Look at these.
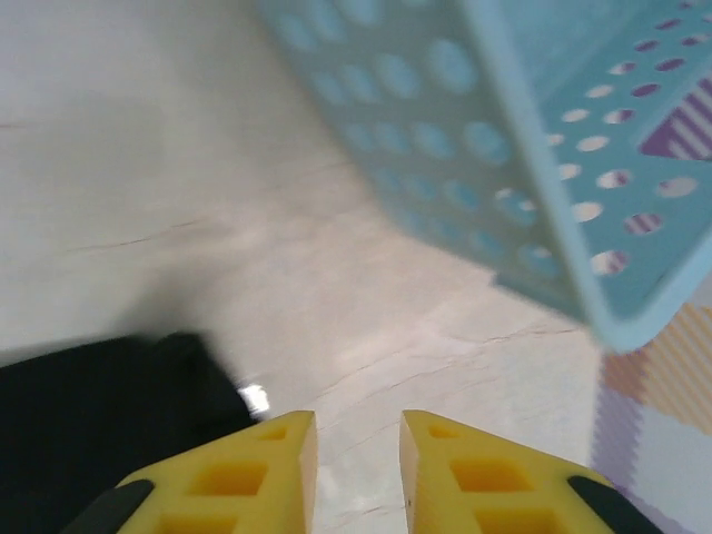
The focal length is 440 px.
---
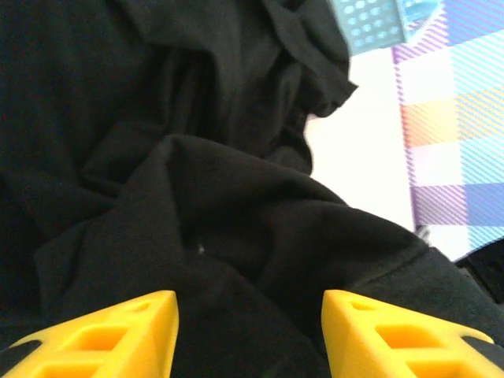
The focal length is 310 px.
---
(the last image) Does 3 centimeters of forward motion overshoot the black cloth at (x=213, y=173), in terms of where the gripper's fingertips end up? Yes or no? No.
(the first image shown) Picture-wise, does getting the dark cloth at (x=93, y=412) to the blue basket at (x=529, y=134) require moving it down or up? Up.
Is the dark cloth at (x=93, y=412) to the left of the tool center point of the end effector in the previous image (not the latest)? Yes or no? Yes.
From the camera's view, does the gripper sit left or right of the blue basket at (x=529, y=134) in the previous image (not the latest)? Left.
